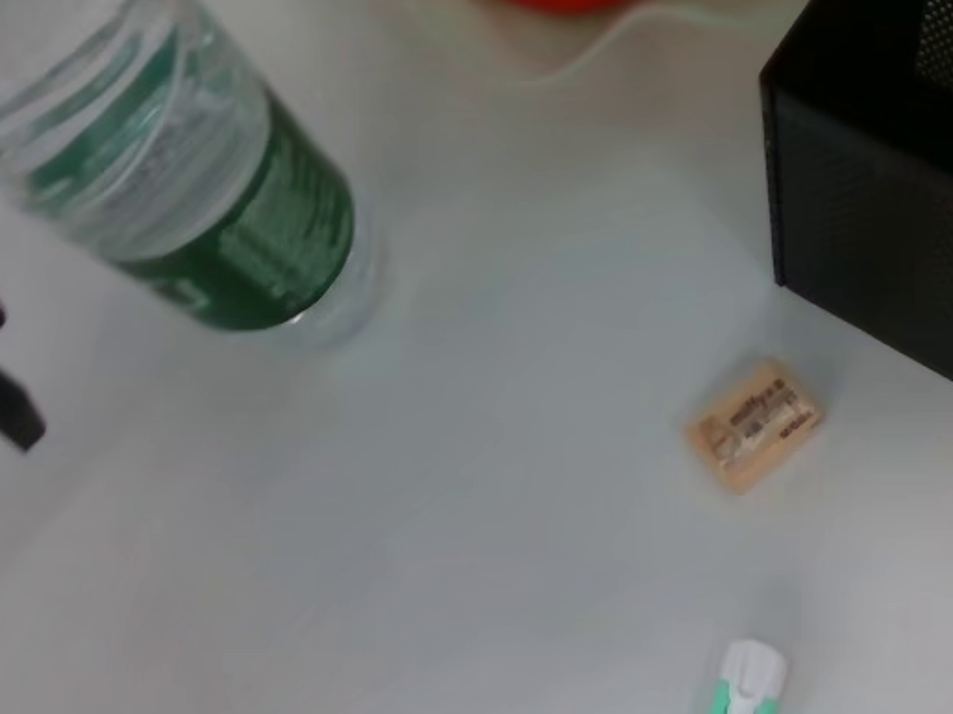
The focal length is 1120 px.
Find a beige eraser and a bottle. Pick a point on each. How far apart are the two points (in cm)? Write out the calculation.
Beige eraser: pixel (765, 417), depth ≈ 29.9 cm
Bottle: pixel (136, 134), depth ≈ 23.8 cm
Difference in the image plane ≈ 15.5 cm
Depth difference = 29.9 − 23.8 = 6.1 cm
Distance = √(difference in the image plane² + depth difference²) = √(15.5² + 6.1²) = 16.7 cm
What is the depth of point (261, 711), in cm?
31.4
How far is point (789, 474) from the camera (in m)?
0.305
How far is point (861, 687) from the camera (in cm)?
28.7
